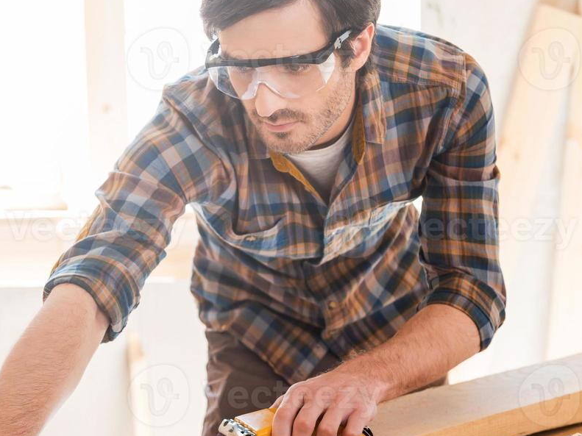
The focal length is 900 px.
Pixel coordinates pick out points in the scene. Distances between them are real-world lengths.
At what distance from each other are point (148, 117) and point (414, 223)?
1662 millimetres

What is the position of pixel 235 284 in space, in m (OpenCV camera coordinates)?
(-0.13, 0.15, 2.03)

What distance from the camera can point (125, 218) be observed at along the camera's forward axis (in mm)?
1598

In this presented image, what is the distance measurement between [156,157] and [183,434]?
184 cm

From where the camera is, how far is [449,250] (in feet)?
6.11

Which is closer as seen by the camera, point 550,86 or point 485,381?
point 485,381

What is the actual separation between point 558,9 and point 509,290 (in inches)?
41.0

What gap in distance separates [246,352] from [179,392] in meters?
1.28

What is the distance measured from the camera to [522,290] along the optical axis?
3474 millimetres

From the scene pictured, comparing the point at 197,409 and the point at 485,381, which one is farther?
the point at 197,409

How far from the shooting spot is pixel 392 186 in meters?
1.88

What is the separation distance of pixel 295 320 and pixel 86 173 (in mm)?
1659

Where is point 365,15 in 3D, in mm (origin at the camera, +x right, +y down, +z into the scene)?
(138, -382, 1722)

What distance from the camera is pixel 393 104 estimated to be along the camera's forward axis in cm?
185

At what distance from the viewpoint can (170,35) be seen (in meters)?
3.49

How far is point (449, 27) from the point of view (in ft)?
10.8

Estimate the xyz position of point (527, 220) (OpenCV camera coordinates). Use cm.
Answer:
(86, 1, 338)

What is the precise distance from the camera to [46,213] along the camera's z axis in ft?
10.9

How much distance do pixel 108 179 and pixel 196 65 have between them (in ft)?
6.73

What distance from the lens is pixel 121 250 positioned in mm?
1557

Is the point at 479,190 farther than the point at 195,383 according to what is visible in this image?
No
